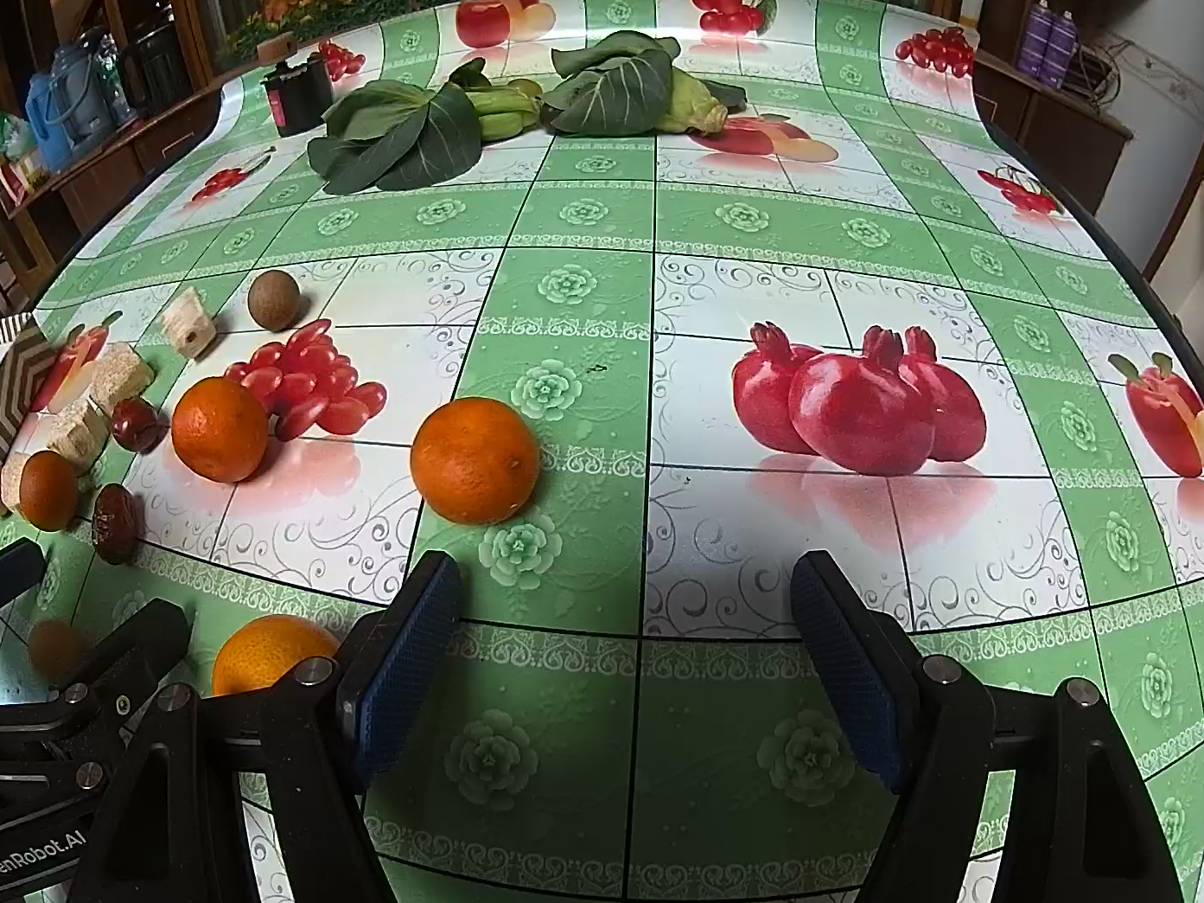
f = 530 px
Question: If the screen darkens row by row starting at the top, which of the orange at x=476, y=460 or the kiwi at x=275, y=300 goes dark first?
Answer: The kiwi.

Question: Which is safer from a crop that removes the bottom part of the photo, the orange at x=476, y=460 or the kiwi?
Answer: The kiwi.

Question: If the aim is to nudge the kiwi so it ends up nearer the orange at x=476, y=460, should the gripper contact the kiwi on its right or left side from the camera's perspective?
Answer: Left.

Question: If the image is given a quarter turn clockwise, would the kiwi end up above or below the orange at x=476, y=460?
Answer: Above.

